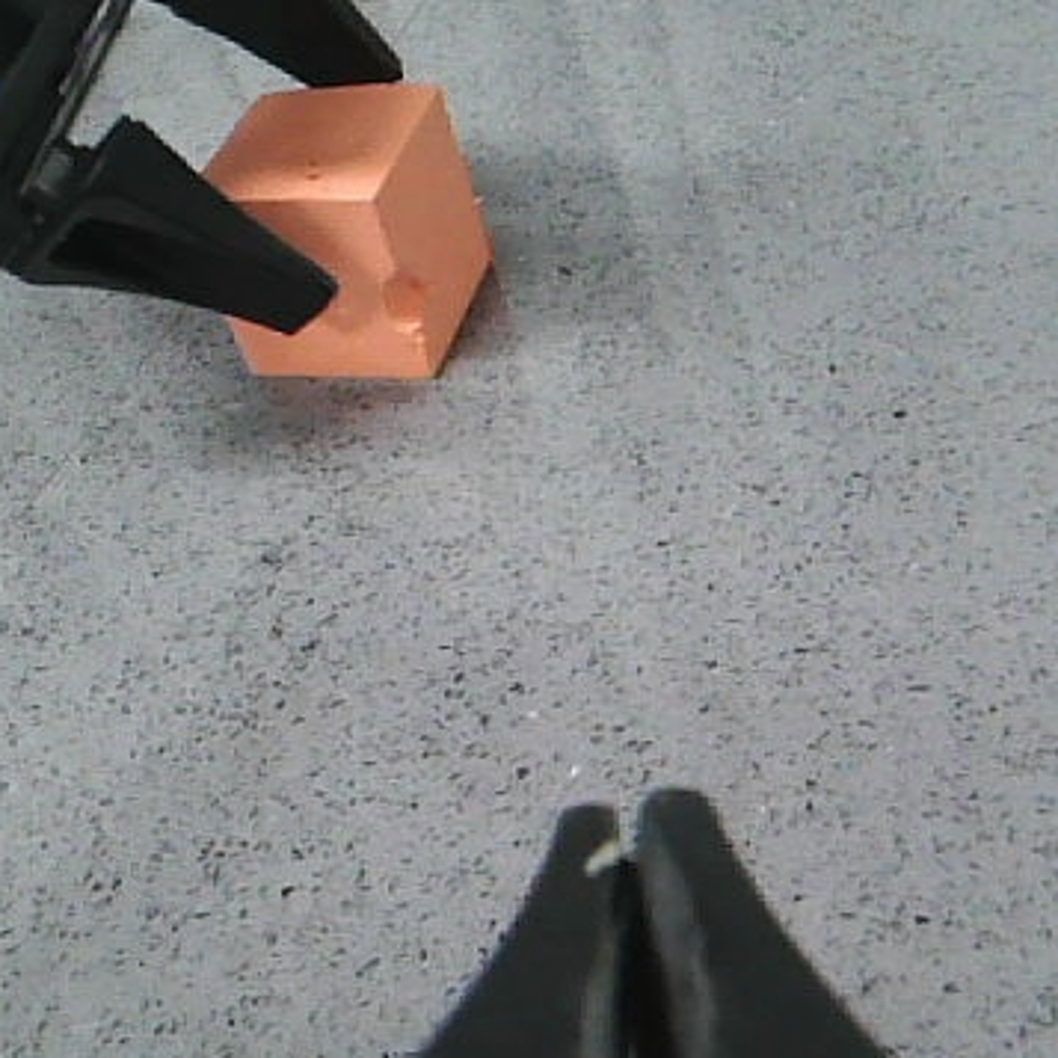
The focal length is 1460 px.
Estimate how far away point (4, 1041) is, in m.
0.296
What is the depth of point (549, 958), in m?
0.087
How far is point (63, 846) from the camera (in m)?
0.328
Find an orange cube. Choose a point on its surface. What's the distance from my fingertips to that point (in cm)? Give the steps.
Where the fingertips would meet: at (665, 911), depth: about 11.7 cm
Orange cube: at (357, 173), depth: about 39.2 cm
Ahead = object depth - fingertip depth = 39.2 - 11.7 = 27.5 cm
Right of the fingertips: about -7.6 cm
Down from the fingertips: about -12.2 cm
Distance = sqrt(ahead^2 + right^2 + down^2) = sqrt(27.5^2 + (-7.6)^2 + (-12.2)^2) = 31.0 cm
